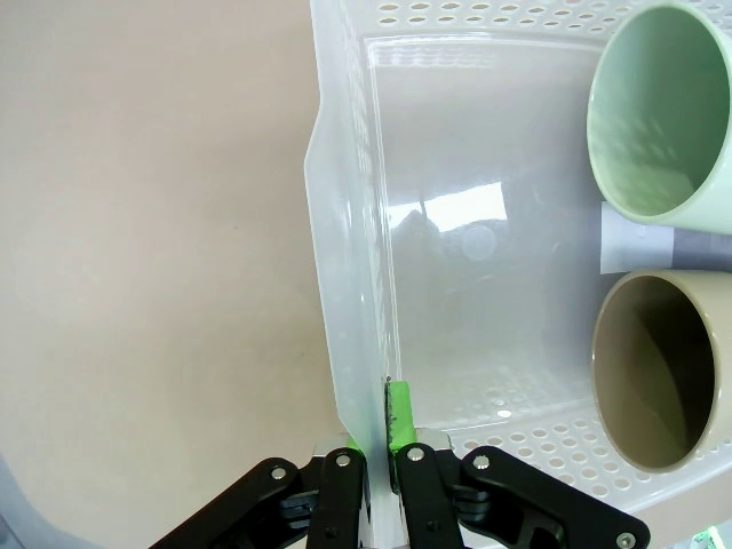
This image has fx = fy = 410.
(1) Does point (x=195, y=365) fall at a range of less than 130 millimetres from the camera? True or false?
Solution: False
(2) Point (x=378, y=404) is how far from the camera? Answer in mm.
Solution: 116 millimetres
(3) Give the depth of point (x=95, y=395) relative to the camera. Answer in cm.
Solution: 25.8 centimetres
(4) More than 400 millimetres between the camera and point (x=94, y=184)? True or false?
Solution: False
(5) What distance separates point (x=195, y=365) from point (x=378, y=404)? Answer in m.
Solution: 0.163 metres
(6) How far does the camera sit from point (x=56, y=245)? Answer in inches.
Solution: 9.0 inches
